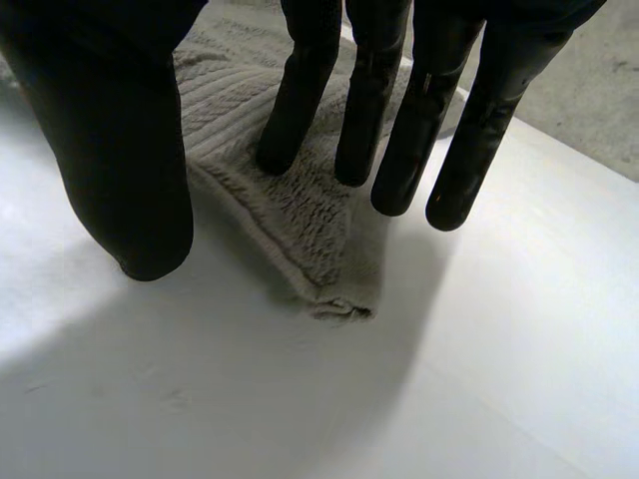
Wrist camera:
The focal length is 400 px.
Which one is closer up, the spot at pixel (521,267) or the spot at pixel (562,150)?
the spot at pixel (521,267)
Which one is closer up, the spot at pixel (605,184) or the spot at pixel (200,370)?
the spot at pixel (200,370)
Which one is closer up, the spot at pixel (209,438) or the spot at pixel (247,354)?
the spot at pixel (209,438)
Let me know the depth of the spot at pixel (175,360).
21.1 centimeters
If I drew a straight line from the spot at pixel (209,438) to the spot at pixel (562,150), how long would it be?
54.1 centimeters
